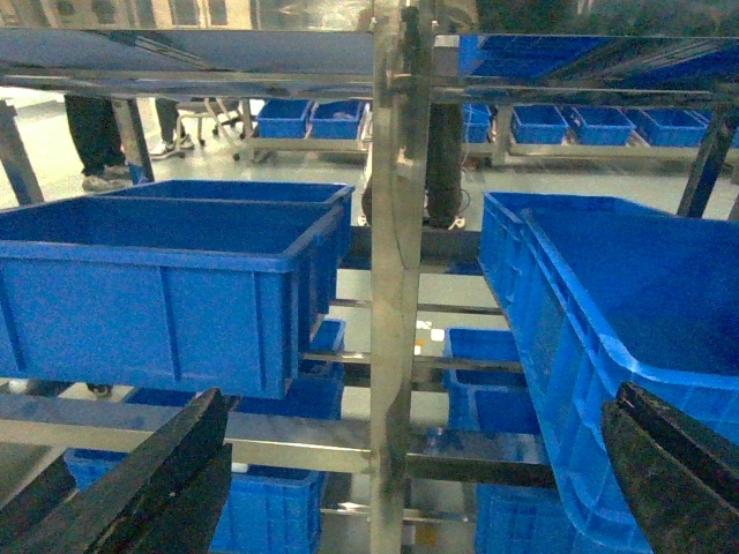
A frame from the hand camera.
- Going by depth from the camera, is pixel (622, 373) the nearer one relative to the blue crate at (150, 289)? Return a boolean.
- true
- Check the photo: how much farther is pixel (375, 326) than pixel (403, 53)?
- 11.2 cm
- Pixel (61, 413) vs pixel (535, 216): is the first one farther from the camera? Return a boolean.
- false
